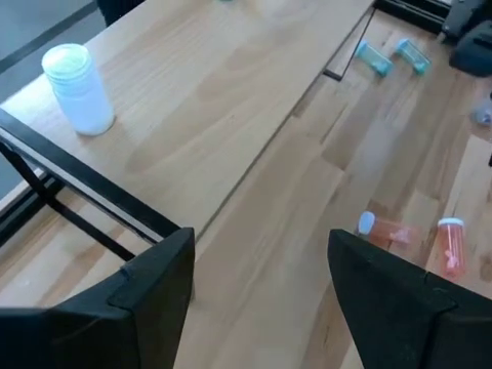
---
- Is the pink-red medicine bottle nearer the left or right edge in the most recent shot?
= right
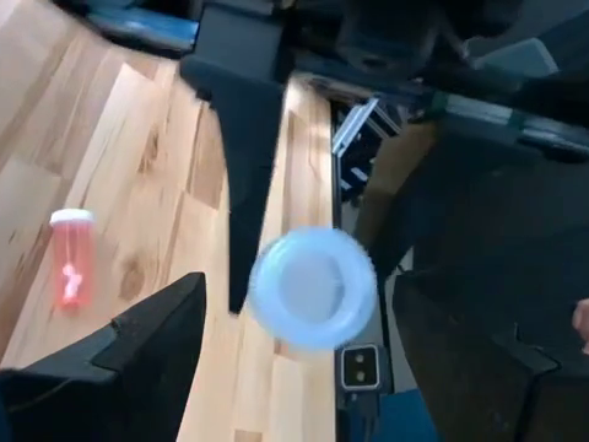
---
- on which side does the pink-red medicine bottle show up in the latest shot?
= left
